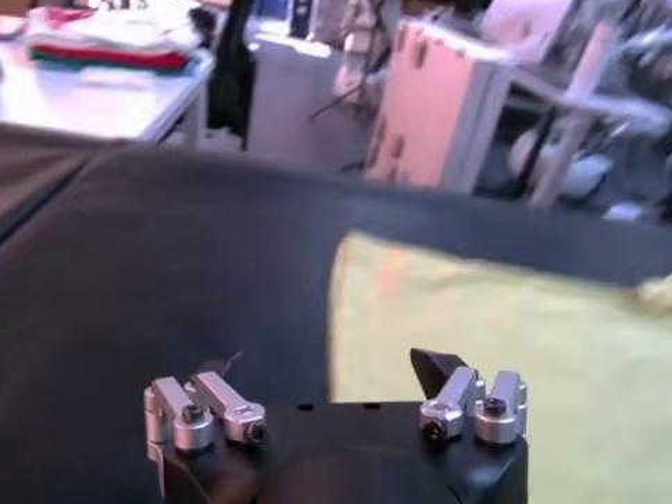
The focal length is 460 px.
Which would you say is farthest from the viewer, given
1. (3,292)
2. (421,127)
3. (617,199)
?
(617,199)

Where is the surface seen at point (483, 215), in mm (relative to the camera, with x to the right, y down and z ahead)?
(188, -46, 592)

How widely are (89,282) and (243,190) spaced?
0.215m

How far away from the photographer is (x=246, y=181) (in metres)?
0.544

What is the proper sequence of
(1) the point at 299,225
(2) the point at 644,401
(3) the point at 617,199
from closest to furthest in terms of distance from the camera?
(2) the point at 644,401 < (1) the point at 299,225 < (3) the point at 617,199

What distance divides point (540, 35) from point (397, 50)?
0.959m

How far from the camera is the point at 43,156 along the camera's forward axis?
0.506m

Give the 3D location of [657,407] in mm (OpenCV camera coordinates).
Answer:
(246, 119, 360)

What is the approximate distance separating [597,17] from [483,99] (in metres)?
1.979

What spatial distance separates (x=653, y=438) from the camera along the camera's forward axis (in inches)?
13.10

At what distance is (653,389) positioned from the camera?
0.378 metres

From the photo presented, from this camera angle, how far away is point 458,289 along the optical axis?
0.444 meters

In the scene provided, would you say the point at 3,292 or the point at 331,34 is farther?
the point at 331,34

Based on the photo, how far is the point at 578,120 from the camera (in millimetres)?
1432

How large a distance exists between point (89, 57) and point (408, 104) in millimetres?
1038

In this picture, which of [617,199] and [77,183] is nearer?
[77,183]

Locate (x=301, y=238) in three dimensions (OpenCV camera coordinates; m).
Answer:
(-0.035, -0.014, 0.467)

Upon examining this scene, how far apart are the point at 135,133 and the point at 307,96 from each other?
10.981 feet

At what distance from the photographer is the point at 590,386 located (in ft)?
1.201

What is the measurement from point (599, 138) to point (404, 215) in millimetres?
2005

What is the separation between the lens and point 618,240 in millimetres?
604

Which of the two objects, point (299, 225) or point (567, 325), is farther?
point (299, 225)

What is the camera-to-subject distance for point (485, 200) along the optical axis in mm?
631
